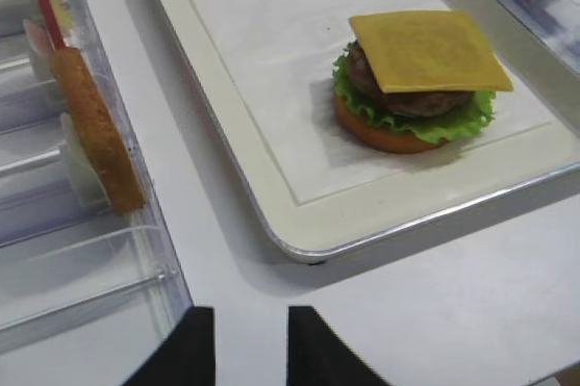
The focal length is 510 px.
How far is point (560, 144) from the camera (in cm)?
35.6
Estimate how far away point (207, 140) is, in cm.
36.7
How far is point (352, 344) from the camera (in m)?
0.283
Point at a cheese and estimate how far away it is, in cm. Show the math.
Position in the image: (429, 49)
Edges: (365, 52), (494, 51)
Size in pixels = √((494 − 365)² + (52 − 51)²) = 129 px
Physical size ≈ 8.9 cm
Distance = focal length × physical size ÷ size in pixels = 510 × 8.9 ÷ 129 = 35.2 cm
